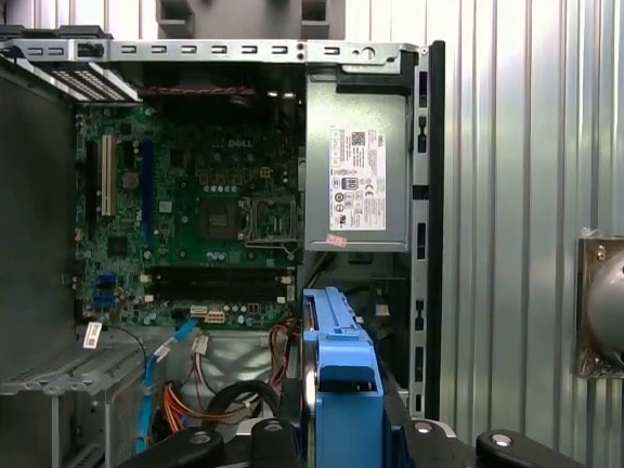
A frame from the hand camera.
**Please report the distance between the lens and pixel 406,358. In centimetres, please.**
33.0

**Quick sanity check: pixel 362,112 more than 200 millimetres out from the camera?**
yes

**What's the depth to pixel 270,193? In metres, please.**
0.462

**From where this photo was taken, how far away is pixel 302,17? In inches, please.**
18.2

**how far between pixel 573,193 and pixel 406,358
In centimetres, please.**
31.1

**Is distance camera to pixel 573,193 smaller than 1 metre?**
yes

